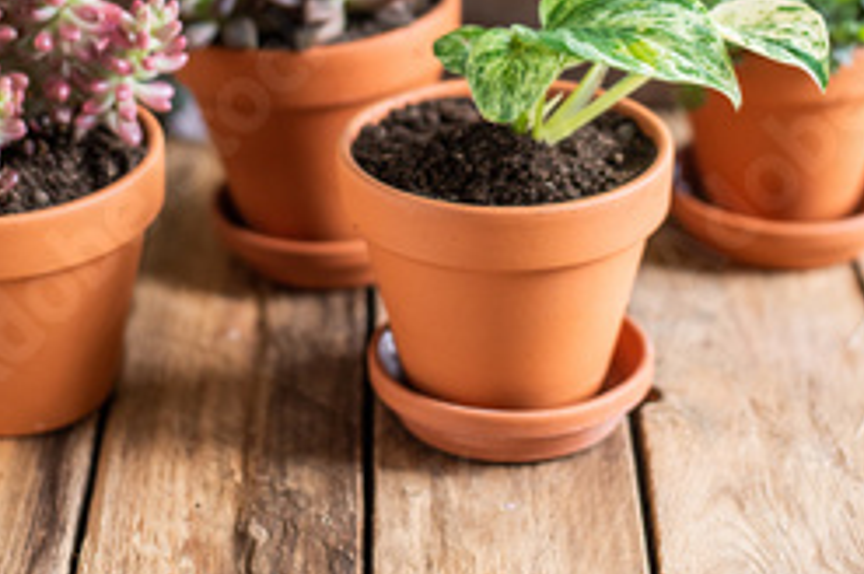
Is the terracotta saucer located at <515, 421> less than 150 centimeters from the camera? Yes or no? Yes
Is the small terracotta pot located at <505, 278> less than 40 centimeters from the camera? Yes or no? No
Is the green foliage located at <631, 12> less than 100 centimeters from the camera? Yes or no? Yes
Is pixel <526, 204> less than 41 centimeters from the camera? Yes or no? No
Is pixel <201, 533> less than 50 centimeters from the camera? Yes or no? No
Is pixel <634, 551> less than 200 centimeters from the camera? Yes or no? Yes
